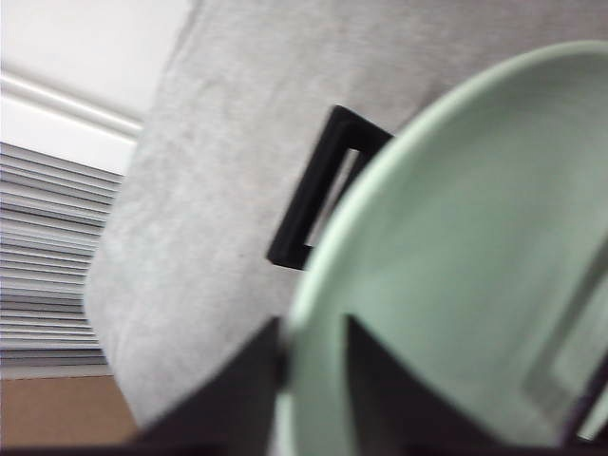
Q: Is the spot at 109,347 further back in the scene than the spot at 495,125?
A: Yep
Q: Compared with the spot at 484,232, is the spot at 47,273 farther from the camera?
A: Yep
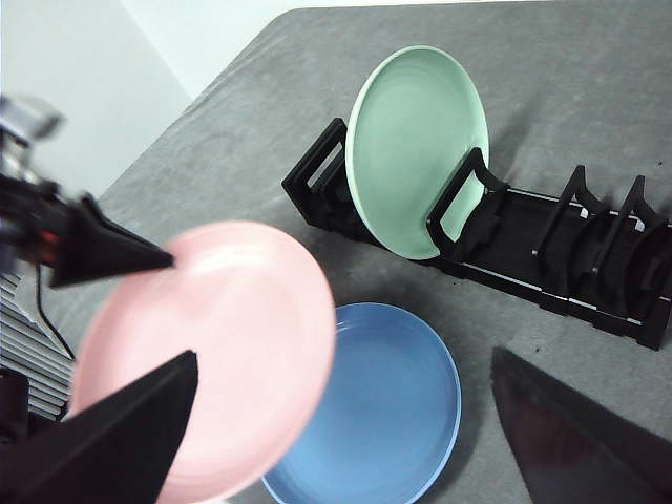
Q: Is the spot at 144,456 further back in the scene than the spot at 427,179?
A: Nope
Q: Compared with the spot at 91,84, is the spot at 333,167 farther from the camera?
A: Nope
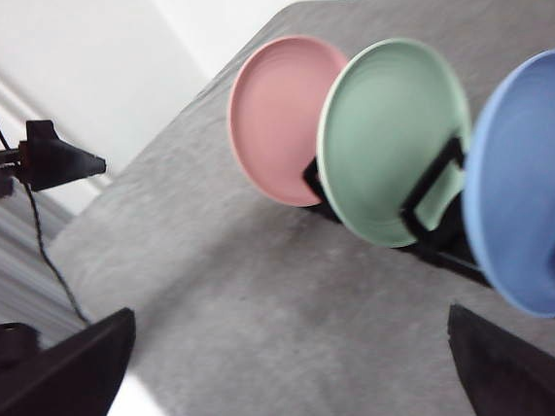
Q: Is the spot at 295,52 further back in the scene than the spot at 305,15?
A: Nope
Q: Compared with the spot at 292,59, is the spot at 177,52 farther from the camera?
A: Yep
